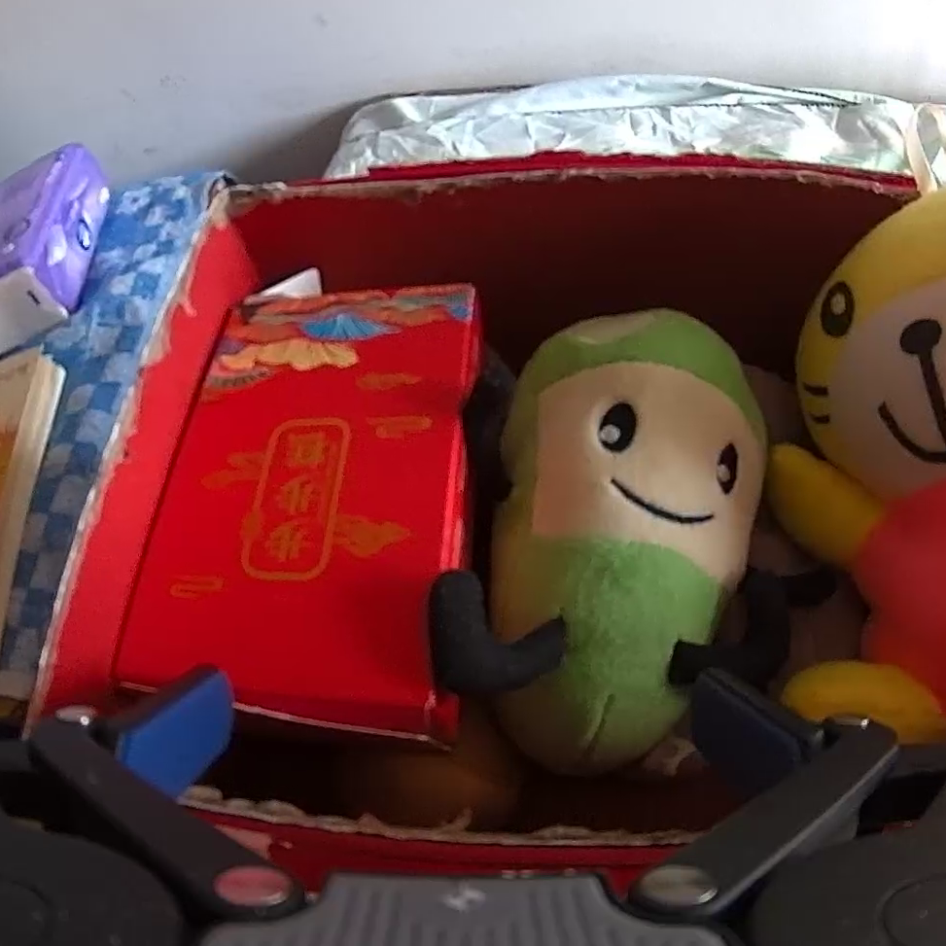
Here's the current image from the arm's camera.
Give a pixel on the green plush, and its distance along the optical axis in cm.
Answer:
x=623, y=533, 17 centimeters
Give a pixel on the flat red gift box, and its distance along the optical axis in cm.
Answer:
x=312, y=494, 18 centimeters
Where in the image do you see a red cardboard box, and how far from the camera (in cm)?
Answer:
x=137, y=455, 17 centimeters
